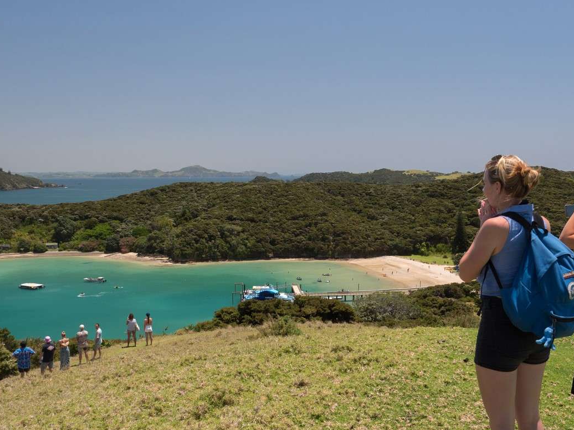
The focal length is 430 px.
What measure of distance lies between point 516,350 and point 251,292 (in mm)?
34330

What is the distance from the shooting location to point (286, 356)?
7451 mm

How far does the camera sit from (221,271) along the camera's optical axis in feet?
164

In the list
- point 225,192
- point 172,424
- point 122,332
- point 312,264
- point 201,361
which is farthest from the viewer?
point 225,192

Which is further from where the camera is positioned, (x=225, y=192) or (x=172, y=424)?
(x=225, y=192)

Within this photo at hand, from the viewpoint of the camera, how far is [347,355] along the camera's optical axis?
6.96 m

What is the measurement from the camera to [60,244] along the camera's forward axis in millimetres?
63635

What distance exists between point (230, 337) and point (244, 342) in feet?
7.28

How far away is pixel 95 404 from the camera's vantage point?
6.15m

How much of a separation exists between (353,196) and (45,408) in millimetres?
70031

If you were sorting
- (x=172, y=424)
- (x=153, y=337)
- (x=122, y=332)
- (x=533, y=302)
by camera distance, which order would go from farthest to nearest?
(x=122, y=332)
(x=153, y=337)
(x=172, y=424)
(x=533, y=302)

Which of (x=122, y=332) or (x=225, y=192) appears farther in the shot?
(x=225, y=192)

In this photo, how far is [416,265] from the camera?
1948 inches

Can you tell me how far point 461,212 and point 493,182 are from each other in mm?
58838

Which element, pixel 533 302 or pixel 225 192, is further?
pixel 225 192

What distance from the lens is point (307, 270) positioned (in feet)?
160

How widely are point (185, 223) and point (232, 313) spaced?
45676mm

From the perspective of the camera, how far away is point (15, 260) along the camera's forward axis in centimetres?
5624

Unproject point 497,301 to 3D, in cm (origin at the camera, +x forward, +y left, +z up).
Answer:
(239, -120, -50)

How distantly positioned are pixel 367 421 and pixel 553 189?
75.2m

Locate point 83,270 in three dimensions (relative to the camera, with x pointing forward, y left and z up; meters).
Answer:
(50.48, 23.85, -6.60)

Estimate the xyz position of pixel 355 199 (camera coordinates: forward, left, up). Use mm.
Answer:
(73217, -11881, 2525)

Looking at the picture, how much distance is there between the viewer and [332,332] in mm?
10444
